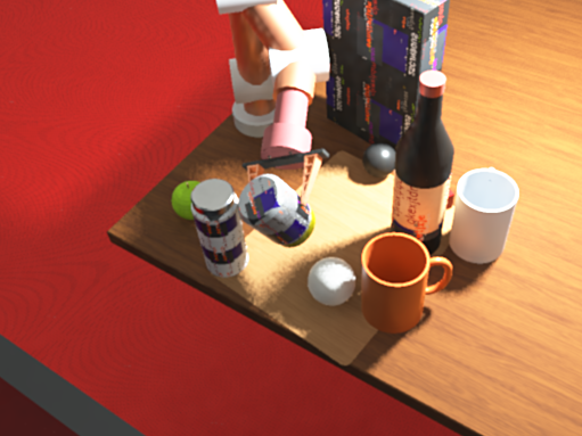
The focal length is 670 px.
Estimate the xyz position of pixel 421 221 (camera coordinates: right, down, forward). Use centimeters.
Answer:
(18.2, 0.5, 92.5)

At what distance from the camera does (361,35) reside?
3.312 ft

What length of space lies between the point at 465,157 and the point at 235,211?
43.9 cm

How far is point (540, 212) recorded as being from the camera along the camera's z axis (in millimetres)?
1031

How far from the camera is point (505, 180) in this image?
0.934m

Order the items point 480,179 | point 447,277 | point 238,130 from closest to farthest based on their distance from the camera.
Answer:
1. point 447,277
2. point 480,179
3. point 238,130

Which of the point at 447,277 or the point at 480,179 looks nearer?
the point at 447,277

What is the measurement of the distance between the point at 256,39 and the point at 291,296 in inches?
15.28

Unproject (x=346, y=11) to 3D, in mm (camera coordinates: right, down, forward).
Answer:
(85, -313, 1003)

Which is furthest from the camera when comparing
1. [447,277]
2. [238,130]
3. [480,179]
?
[238,130]

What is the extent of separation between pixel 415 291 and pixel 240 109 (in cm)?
51.2

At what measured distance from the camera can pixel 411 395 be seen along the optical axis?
33.42 inches

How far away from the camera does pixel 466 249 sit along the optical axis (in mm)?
963

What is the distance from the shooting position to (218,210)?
0.876m

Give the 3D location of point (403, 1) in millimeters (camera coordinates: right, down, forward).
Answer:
(156, -299, 913)

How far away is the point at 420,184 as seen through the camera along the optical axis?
0.871 m

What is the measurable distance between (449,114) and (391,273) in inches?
15.43

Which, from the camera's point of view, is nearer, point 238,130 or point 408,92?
point 408,92

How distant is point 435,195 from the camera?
34.95 inches

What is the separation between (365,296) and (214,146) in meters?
0.441

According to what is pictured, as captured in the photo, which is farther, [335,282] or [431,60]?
[431,60]

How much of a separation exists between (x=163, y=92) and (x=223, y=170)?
1707mm

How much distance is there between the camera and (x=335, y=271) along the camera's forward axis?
0.902m
